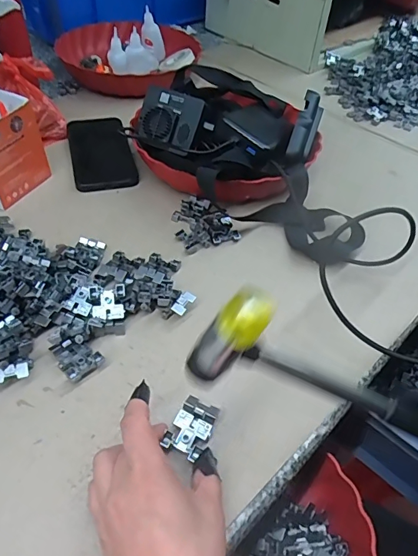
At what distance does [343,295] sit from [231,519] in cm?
24.2

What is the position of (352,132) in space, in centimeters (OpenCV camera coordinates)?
(23.2, -23.4, 70.4)

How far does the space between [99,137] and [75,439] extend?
1.455 ft

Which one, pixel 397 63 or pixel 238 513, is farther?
pixel 397 63

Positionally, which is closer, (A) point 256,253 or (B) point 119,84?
(A) point 256,253

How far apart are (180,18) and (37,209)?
710 millimetres

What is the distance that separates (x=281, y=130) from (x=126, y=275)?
304mm

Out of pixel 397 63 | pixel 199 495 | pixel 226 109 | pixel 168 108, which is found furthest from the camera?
pixel 397 63

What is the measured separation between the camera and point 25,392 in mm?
357

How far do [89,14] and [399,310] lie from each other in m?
0.81

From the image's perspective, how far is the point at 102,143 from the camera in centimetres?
61.8

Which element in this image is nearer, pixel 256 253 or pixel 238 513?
pixel 238 513

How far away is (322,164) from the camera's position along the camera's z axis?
25.78 inches

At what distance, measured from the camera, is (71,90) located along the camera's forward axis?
29.15 inches

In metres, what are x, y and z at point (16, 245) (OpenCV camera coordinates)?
(-0.196, -0.033, 0.446)

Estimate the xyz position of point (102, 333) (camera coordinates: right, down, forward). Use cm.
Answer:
(-9.7, 5.1, 39.9)

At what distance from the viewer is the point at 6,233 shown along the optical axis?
0.47m

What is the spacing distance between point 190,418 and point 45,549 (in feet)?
0.41

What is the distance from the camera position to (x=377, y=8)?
1.03 metres

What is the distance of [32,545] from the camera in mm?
283

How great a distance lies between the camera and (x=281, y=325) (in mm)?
403

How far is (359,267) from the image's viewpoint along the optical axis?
467mm

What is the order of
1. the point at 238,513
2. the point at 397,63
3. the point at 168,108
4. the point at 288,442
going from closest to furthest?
1. the point at 238,513
2. the point at 288,442
3. the point at 168,108
4. the point at 397,63
